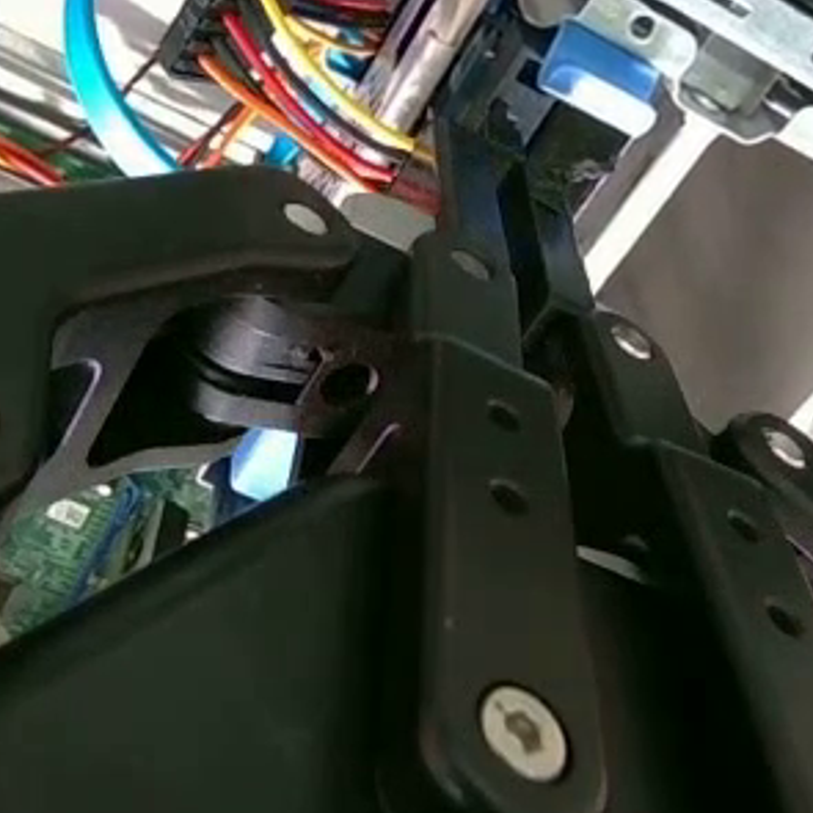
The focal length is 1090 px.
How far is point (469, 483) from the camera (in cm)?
8.2
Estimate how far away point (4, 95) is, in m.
0.321
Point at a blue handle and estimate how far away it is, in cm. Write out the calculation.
Pixel: (588, 103)
Endpoints: (546, 48), (653, 105)
Size in the image = sqrt((653 - 546)^2 + (105 - 48)^2) = 121 px
Real size ≈ 1.7 cm
Distance from the camera = focal length * real size / size in the image = 1090 * 1.7 / 121 = 15.3 cm
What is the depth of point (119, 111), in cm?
15.2
